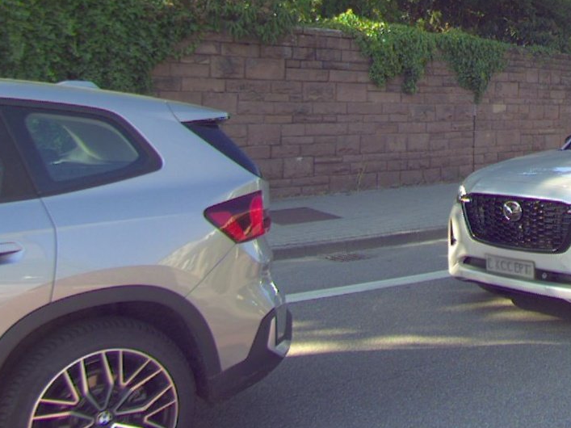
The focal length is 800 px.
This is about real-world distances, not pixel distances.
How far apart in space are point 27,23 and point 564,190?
6.75 m

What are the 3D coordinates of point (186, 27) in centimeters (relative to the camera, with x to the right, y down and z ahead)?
(-126, -232, 1067)

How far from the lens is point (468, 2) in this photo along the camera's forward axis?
17003mm

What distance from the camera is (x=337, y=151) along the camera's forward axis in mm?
12274

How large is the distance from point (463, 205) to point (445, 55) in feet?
25.9

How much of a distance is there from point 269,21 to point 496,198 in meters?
6.12

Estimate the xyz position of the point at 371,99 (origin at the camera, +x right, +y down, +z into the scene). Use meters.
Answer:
(1.33, -1.70, 12.51)

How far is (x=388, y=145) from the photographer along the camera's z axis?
12.8m

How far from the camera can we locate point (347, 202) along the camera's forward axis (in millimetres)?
11191

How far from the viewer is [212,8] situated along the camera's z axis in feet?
35.5

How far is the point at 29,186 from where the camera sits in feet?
10.7

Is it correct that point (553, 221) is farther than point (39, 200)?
Yes

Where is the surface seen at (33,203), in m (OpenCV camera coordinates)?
(-0.90, -0.05, 3.23)

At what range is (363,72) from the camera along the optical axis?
12289 mm

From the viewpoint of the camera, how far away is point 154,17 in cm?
1037

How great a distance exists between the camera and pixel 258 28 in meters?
10.9

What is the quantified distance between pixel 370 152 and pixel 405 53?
1.64 metres

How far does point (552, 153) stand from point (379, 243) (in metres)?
3.42

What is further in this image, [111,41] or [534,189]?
[111,41]

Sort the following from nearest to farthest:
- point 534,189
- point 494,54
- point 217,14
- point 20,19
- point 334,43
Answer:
point 534,189 < point 20,19 < point 217,14 < point 334,43 < point 494,54

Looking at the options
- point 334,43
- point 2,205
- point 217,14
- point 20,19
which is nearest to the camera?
point 2,205

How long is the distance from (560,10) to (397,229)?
9.39 m

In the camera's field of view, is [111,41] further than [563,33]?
No
